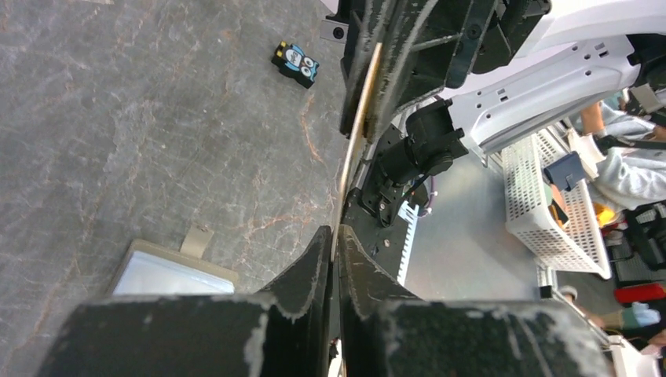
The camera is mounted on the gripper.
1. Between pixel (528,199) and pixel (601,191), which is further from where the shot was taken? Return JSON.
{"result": "pixel (601,191)"}
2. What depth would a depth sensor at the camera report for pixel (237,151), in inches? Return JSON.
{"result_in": 16.2}
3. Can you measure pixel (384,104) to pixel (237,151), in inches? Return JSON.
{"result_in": 13.3}
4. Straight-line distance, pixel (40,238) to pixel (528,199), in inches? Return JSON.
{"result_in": 31.1}
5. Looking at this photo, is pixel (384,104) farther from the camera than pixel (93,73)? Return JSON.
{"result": false}
